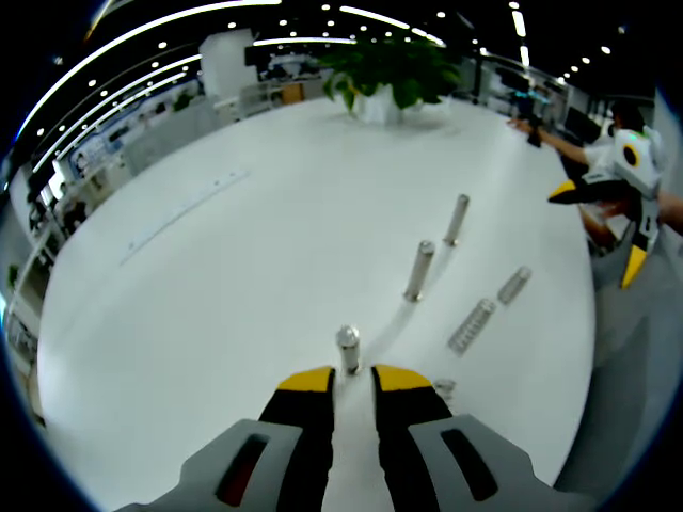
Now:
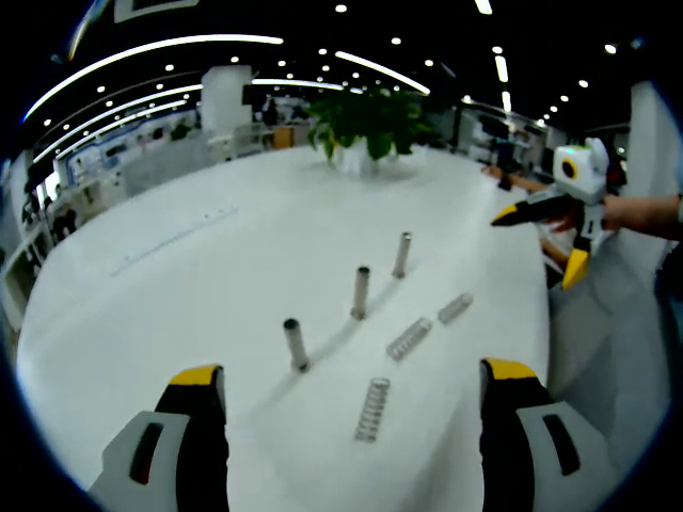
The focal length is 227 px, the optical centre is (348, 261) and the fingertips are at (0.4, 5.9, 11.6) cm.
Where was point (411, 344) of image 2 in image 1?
[474, 331]
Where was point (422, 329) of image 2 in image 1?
[484, 312]
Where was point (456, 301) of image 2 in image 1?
[514, 277]
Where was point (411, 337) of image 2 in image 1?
[474, 323]
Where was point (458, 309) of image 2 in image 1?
[516, 287]
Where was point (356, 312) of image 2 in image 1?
[410, 293]
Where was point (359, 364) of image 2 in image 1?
[418, 358]
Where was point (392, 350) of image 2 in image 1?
[454, 340]
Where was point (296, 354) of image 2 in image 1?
[347, 359]
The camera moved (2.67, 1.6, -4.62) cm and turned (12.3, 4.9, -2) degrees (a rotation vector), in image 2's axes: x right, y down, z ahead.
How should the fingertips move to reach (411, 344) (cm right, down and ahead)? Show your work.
Match in image 1: (474, 331)
Lens distortion: too large to triangulate
Estimated depth ≈ 19.3 cm
Right of the camera ≈ 5.8 cm
Down from the camera ≈ 7.6 cm
From the fingertips = (right, down, depth) - fingertips = (5.8, 7.6, 19.3) - (0.4, 5.9, 11.6) = (5.4, 1.7, 7.7) cm
Between the fingers? no
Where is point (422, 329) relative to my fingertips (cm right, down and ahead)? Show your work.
Match in image 1: (484, 312)
Lens distortion: too large to triangulate
Estimated depth ≈ 20.3 cm
Right of the camera ≈ 7.1 cm
Down from the camera ≈ 6.5 cm
From the fingertips = (right, down, depth) - fingertips = (7.1, 6.5, 20.3) - (0.4, 5.9, 11.6) = (6.7, 0.6, 8.7) cm
Between the fingers? no
